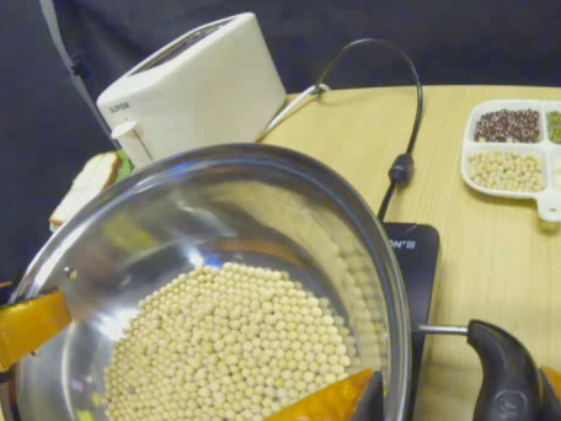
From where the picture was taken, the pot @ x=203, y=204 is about 277 millimetres away.
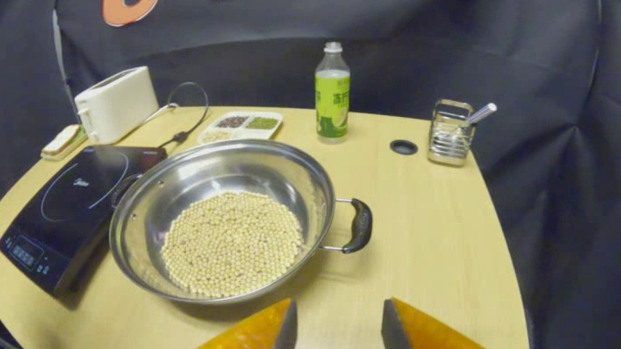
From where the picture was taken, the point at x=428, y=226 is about 363 millimetres away.
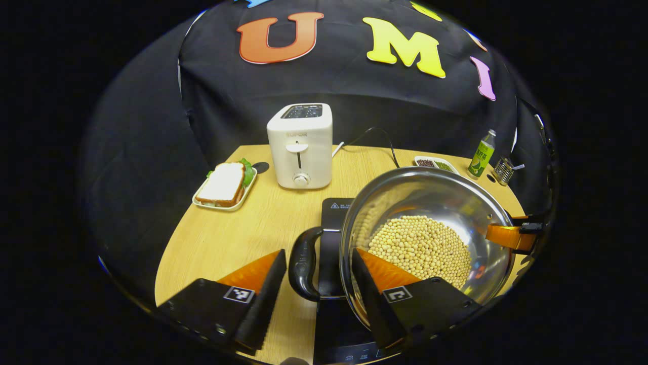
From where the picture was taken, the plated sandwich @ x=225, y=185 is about 293 millimetres away.
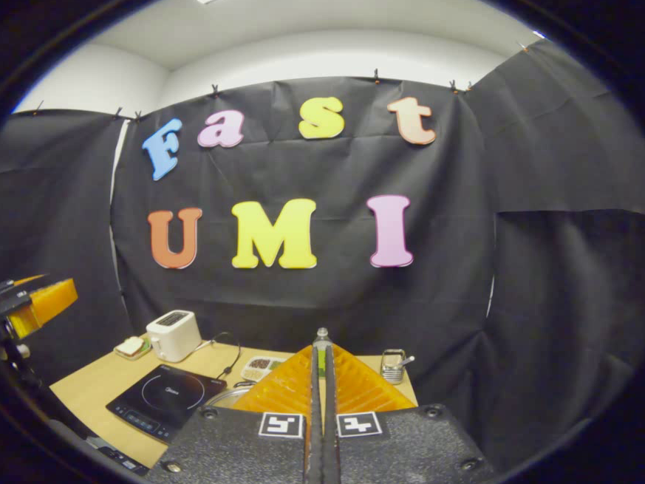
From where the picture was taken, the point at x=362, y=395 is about 80 millimetres away.
